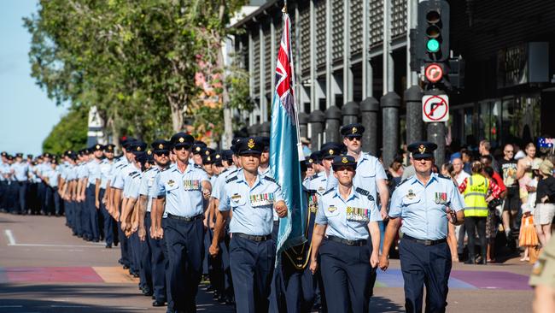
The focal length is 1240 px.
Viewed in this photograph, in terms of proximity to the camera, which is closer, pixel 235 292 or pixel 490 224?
pixel 235 292

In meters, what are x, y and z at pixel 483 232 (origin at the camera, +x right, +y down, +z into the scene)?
(3.62, 1.32, 21.81)

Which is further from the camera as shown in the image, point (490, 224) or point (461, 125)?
point (461, 125)

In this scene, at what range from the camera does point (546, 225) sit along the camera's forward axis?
20297 mm

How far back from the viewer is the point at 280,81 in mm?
13016

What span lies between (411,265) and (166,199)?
3.39 meters

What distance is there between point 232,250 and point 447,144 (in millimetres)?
22501

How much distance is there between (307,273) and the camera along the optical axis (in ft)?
44.4

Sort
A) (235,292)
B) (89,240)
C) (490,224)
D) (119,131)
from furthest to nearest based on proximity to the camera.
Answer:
(119,131), (89,240), (490,224), (235,292)

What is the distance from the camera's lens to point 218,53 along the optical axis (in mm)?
38344

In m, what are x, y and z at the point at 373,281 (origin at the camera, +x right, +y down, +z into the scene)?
(0.97, 1.27, 12.62)

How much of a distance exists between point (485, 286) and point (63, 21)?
41.3 metres

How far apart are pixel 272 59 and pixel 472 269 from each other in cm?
2505

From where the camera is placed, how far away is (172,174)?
14062 mm

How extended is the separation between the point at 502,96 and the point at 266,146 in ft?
62.7

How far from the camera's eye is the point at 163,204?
14172mm

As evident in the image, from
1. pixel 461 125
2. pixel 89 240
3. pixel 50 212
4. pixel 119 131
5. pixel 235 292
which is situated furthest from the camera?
pixel 119 131

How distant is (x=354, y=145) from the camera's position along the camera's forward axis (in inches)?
542

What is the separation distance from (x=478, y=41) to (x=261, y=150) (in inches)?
849

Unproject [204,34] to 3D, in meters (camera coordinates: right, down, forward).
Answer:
(-2.17, -3.62, 37.00)

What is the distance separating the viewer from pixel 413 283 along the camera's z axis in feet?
39.0

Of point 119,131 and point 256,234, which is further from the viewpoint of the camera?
point 119,131

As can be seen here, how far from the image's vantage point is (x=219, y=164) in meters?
17.4
